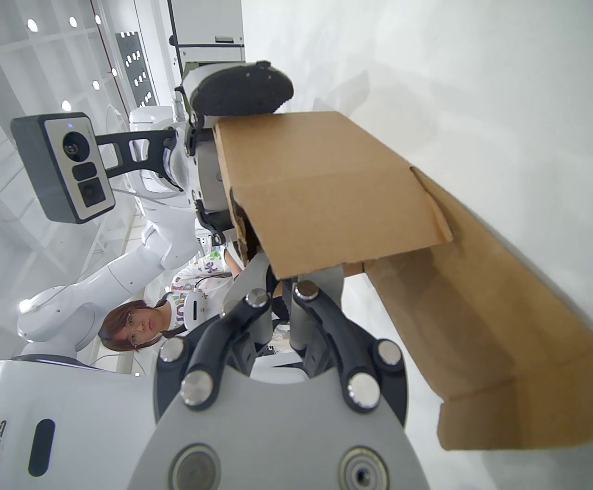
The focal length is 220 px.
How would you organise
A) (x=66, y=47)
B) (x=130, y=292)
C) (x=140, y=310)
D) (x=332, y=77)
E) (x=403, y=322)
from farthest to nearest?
(x=66, y=47), (x=140, y=310), (x=130, y=292), (x=332, y=77), (x=403, y=322)

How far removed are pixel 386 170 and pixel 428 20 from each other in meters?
0.053

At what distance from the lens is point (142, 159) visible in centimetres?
20.8

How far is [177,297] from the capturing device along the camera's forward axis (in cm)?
92.3

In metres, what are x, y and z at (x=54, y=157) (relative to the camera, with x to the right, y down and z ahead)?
(-0.136, -0.042, 0.115)

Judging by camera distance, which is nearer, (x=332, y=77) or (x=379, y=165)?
(x=379, y=165)

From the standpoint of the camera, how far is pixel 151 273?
50.9 cm

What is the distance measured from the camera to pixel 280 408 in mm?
53

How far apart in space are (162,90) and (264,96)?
655.4 cm

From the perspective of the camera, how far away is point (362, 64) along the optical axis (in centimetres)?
11.0

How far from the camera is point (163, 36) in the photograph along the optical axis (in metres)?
4.188

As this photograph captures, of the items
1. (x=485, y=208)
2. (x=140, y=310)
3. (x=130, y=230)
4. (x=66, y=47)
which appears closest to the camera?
(x=485, y=208)

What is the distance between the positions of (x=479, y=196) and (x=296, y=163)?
0.216 ft

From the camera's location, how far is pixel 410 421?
0.404ft

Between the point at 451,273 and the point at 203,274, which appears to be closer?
the point at 451,273

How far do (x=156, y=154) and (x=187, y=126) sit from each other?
9.3 cm

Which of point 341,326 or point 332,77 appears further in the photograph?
point 332,77

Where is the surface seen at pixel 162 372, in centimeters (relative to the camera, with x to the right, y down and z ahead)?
(-3.7, 4.1, 6.0)

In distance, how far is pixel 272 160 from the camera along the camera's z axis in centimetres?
9.4

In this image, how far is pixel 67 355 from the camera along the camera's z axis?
0.384 meters

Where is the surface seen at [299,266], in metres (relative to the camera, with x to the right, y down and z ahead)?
(0.002, 0.011, 0.068)

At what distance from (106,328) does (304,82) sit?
3.350 ft

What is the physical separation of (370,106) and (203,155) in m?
0.113
